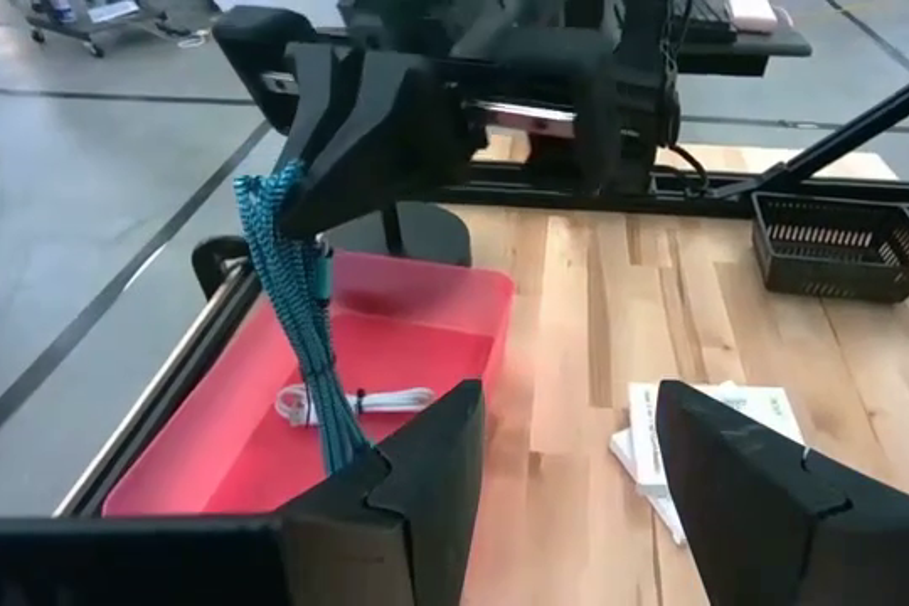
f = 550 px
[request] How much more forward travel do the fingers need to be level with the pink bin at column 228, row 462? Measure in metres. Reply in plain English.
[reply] About 0.231 meters along the axis.
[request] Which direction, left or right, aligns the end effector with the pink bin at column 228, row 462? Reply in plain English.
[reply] Hmm, left.
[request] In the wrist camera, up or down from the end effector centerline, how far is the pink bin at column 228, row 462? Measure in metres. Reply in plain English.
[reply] Target offset 0.182 meters down.
